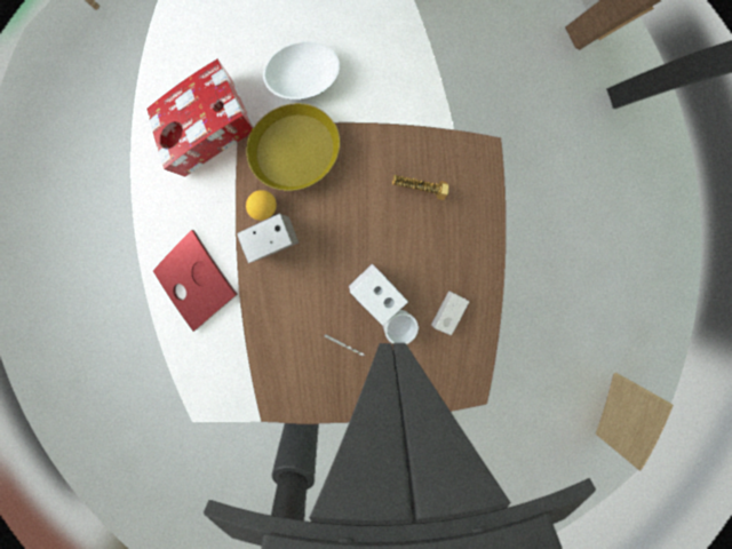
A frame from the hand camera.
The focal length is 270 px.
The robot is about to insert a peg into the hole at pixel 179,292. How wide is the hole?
roughly 2.7 centimeters
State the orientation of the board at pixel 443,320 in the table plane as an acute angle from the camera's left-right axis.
roughly 64 degrees
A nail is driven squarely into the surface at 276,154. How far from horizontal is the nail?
roughly 90 degrees
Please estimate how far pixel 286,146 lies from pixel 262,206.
roughly 10.2 centimeters
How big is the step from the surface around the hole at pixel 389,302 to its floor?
roughly 2.2 centimeters
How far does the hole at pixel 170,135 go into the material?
roughly 2.5 centimeters
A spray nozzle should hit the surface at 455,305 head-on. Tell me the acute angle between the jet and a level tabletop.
roughly 89 degrees
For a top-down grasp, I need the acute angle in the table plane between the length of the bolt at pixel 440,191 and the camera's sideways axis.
roughly 9 degrees
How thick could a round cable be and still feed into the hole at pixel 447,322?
roughly 1.6 centimeters
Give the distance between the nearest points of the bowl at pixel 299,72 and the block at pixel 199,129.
roughly 4.5 centimeters
